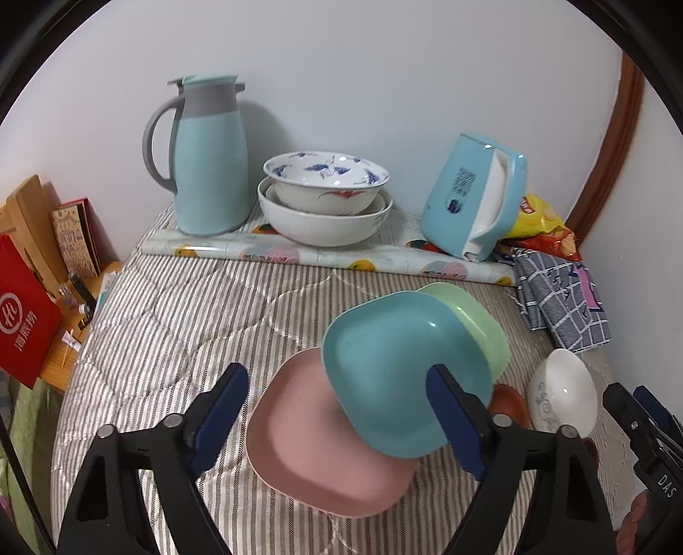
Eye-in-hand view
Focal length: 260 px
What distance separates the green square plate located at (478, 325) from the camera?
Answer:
307 mm
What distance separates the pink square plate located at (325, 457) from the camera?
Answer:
197 mm
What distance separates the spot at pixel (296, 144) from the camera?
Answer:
398 mm
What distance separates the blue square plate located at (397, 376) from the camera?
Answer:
222 mm
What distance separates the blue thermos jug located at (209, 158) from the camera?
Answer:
283 mm
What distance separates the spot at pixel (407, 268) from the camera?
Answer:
352 mm
